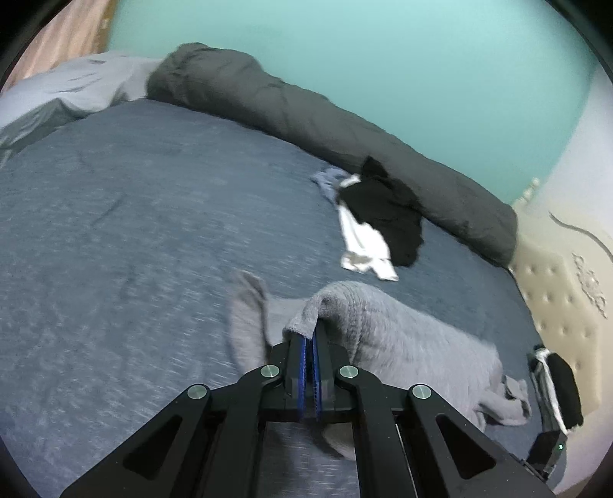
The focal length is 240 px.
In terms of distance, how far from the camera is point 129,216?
0.277m

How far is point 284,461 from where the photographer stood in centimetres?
17.6

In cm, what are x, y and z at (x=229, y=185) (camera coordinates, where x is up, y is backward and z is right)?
(15.0, -44.0, -15.7)

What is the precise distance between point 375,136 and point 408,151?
0.531 feet

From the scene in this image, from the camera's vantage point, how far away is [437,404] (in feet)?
0.178

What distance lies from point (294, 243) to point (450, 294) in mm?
458

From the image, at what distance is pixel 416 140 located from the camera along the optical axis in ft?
3.084

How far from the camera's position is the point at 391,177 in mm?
746

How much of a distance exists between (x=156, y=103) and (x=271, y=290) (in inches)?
31.97

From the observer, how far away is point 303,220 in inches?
18.30

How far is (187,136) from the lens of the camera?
50.5 cm

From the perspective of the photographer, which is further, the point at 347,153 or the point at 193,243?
the point at 347,153

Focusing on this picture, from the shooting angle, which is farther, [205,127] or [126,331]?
[205,127]

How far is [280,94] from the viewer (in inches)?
25.81

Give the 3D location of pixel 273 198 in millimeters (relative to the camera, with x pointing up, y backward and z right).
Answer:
(128, -474, -70)

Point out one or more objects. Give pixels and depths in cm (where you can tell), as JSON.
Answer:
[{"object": "ribbed grey fleece garment", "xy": [402, 329]}, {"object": "blue bedsheet", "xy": [134, 229], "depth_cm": 26.9}]

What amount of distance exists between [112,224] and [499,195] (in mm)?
1649

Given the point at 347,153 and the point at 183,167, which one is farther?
the point at 347,153
